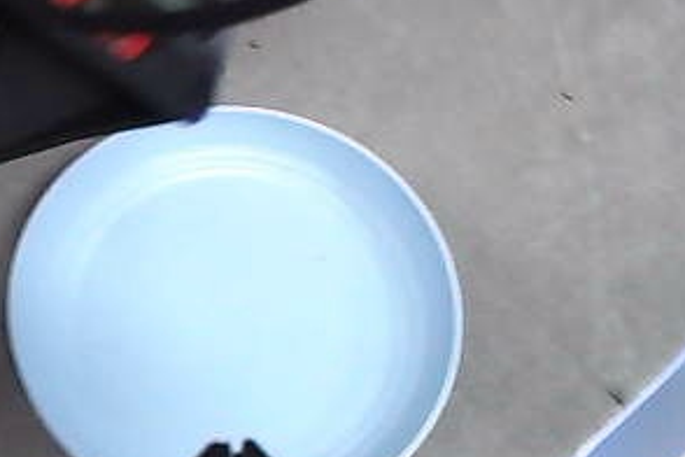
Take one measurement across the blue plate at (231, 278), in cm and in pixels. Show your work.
True size ~ 19.8 cm
Opposite edges: (8, 300), (459, 312)
Size in pixels = sqrt((459 - 8)**2 + (312 - 300)**2) = 451 px
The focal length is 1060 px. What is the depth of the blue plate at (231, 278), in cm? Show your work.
Depth = focal length * true size / size in pixels = 1060 * 19.8 / 451 = 46.5 cm
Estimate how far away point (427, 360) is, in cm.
46.8
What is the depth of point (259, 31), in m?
0.56
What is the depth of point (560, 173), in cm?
52.9
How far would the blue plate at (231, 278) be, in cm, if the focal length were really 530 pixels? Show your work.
Depth = focal length * true size / size in pixels = 530 * 19.8 / 451 = 23.3 cm
